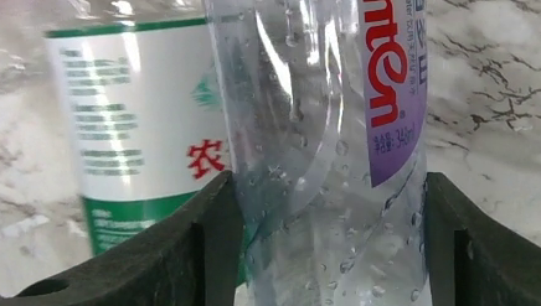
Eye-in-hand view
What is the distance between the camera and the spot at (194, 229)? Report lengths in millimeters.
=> 106 mm
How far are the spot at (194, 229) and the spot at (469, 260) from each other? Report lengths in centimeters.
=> 5.1 cm
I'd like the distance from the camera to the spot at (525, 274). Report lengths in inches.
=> 2.9 in
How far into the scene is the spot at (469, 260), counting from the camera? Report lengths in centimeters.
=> 8.3 cm
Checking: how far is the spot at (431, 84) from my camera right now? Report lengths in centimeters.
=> 18.7 cm
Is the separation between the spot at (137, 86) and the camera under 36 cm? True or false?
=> true
